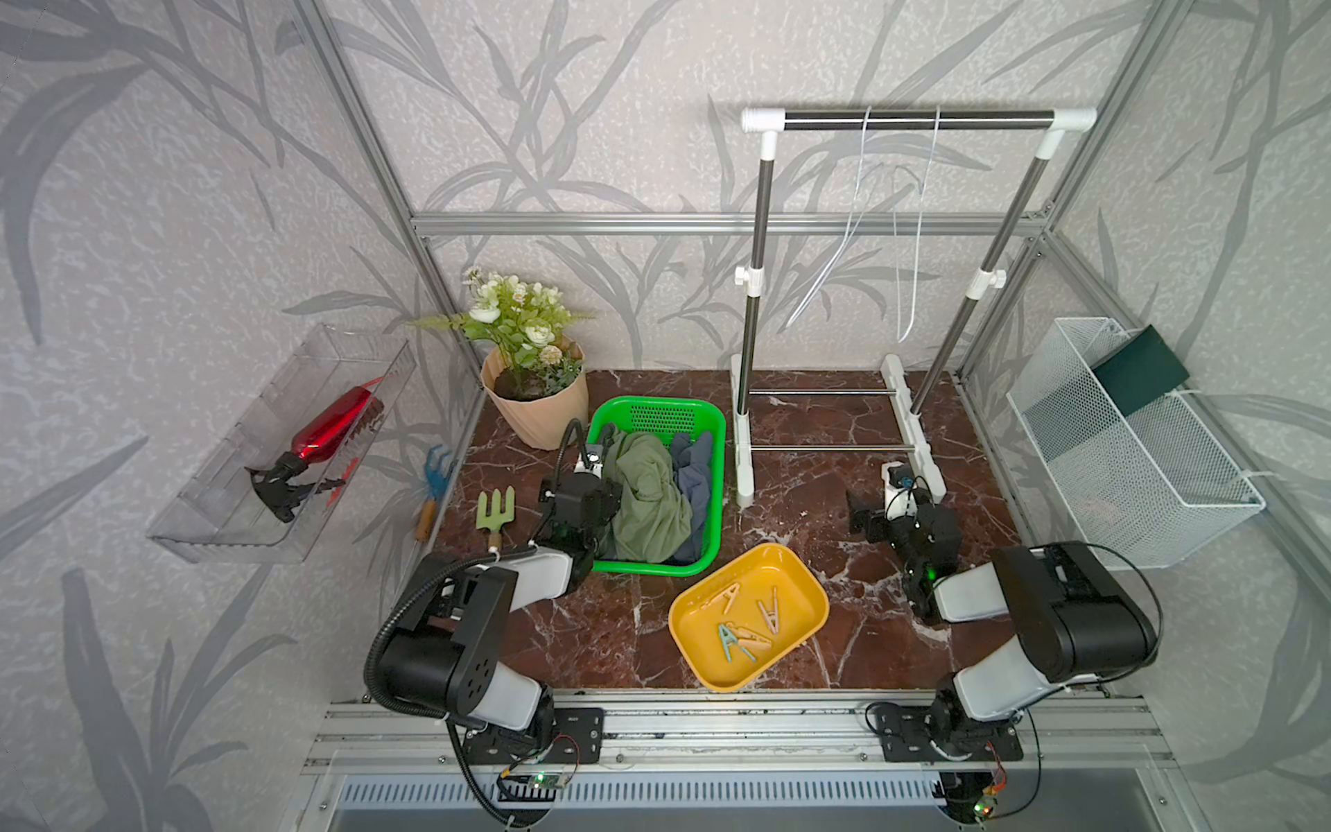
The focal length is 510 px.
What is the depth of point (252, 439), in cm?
64.8
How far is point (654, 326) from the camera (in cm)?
117.7
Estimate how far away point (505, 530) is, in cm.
96.9
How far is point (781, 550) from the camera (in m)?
0.86
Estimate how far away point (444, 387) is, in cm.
113.7
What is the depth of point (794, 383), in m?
1.22
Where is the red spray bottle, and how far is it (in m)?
(338, 424), 0.678 m
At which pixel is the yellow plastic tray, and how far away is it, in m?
(750, 609), 0.864 m
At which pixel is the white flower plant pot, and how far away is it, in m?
(534, 366), 0.995 m
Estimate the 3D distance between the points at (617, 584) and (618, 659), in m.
0.12
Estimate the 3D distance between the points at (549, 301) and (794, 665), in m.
0.77
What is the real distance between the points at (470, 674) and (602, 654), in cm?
42.3
